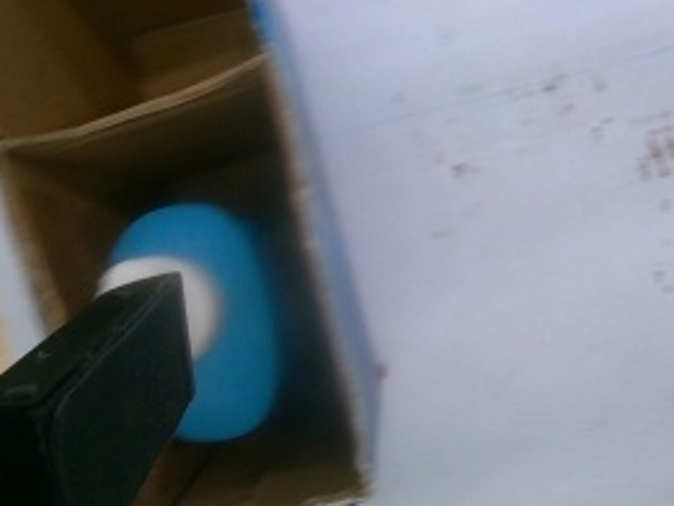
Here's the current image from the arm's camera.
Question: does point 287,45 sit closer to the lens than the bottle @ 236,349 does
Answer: nope

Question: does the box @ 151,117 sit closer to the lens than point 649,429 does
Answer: yep

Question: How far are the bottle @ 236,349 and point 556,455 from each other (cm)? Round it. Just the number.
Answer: 26

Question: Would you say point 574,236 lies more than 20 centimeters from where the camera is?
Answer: yep

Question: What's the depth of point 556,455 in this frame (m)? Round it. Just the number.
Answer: 0.35

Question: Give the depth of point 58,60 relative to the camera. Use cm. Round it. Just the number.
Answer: 26

